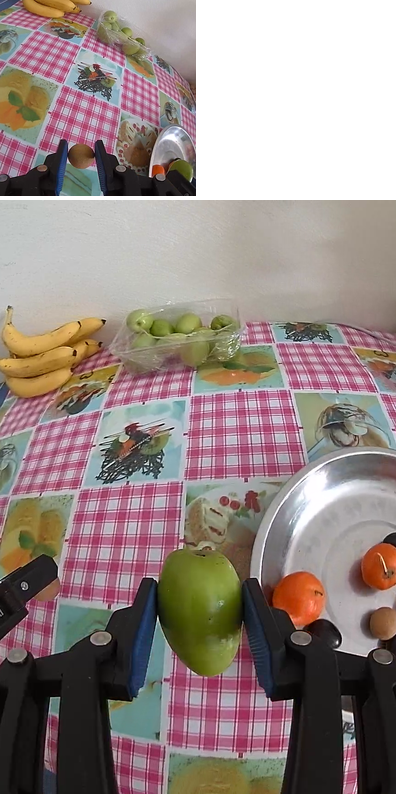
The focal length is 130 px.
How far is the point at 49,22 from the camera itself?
31.9 centimetres

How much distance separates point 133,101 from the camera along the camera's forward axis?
0.987 feet

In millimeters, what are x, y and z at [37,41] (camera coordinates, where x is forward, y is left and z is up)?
(264, 135, 134)

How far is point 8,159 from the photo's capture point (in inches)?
5.56

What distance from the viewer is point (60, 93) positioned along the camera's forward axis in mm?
231

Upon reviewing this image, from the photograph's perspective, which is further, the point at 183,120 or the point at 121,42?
the point at 183,120

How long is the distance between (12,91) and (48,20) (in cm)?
25.6

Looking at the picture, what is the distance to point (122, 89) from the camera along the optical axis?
30.1 cm

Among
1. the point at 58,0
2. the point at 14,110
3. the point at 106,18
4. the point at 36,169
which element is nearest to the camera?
the point at 36,169

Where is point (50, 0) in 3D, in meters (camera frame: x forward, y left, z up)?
(0.290, 0.125, 0.290)

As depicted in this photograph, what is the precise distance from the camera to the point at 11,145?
15.3cm

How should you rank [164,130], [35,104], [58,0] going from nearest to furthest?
[35,104]
[164,130]
[58,0]

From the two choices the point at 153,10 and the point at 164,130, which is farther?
the point at 153,10

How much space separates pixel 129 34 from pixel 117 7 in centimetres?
11.2

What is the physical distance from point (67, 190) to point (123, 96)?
0.720ft

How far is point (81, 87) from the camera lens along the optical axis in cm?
25.4

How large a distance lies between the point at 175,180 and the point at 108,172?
0.297 ft

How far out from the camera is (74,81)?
25.5 centimetres

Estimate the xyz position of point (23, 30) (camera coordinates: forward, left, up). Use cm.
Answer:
(26.4, 17.8, 17.7)

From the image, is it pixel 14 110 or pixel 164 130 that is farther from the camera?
pixel 164 130

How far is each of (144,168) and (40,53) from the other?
326mm

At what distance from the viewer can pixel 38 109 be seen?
0.653 ft

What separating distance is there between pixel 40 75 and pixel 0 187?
212 mm
